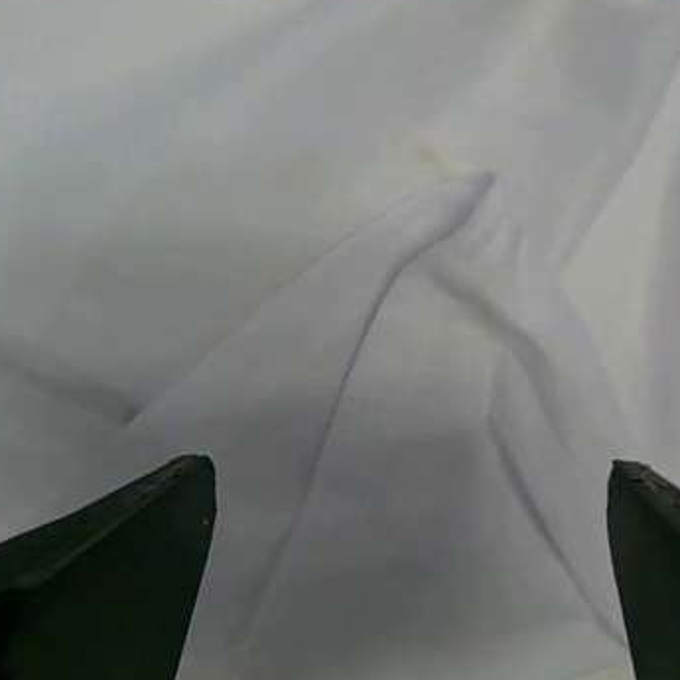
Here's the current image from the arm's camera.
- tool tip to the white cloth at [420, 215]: 3.1 inches
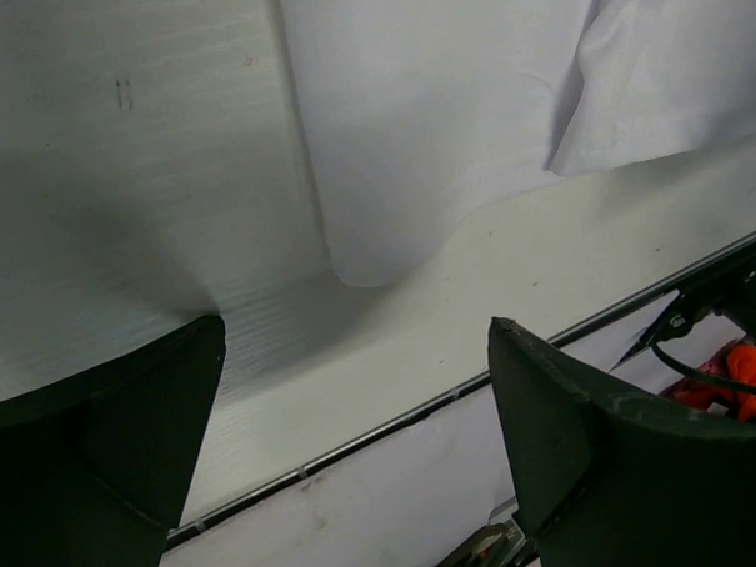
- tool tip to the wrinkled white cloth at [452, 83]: 3.0 inches
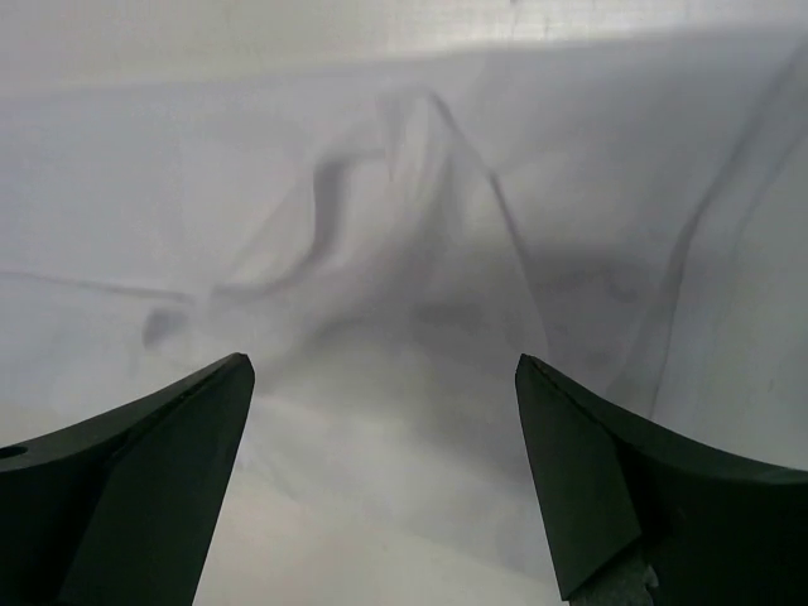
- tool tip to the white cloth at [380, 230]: 3.1 inches
